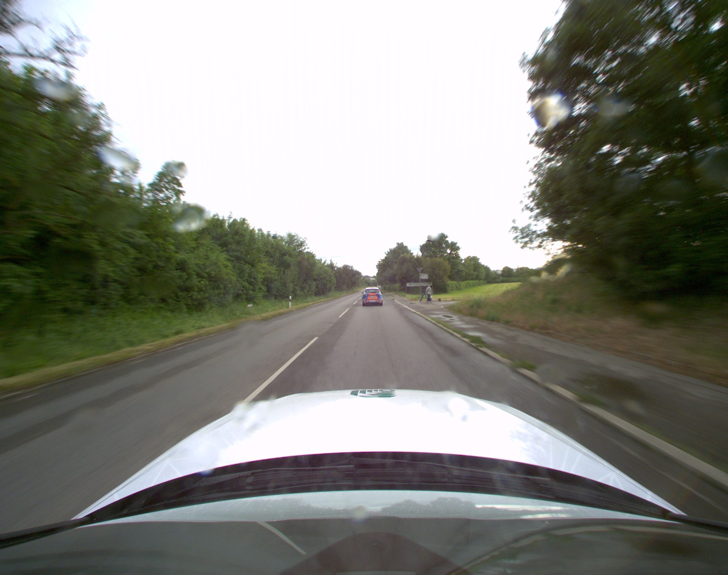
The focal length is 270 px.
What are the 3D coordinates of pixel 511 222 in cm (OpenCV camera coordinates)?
(842, -369, 1612)

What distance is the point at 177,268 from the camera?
51.7 ft

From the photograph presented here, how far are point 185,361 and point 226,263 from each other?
14.4m

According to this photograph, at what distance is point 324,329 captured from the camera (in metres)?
9.88

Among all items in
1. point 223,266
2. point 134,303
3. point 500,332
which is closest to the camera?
point 500,332

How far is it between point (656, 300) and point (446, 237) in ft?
212

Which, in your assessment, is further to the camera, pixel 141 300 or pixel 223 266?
pixel 223 266

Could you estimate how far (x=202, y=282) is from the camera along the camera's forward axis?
1616 cm

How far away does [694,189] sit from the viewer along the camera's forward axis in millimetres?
5527

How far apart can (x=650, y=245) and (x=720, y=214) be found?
102cm

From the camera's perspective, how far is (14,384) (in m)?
4.67

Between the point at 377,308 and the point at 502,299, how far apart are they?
363 inches

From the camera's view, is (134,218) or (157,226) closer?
(134,218)

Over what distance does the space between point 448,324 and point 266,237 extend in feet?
116

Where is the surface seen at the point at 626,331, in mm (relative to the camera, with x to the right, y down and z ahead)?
(5437, 954, 5746)

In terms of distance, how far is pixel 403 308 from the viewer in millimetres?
19246

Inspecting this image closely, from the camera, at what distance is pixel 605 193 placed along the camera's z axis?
602 centimetres

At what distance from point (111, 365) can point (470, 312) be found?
12.8 meters

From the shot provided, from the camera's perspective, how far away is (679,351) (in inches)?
180

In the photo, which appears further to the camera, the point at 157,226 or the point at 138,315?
the point at 157,226

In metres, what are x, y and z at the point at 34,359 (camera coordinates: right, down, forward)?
(-8.17, 1.78, 6.66)

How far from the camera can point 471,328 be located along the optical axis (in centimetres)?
940

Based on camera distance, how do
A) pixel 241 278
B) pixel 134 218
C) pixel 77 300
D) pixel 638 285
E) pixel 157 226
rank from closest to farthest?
pixel 638 285, pixel 77 300, pixel 134 218, pixel 157 226, pixel 241 278
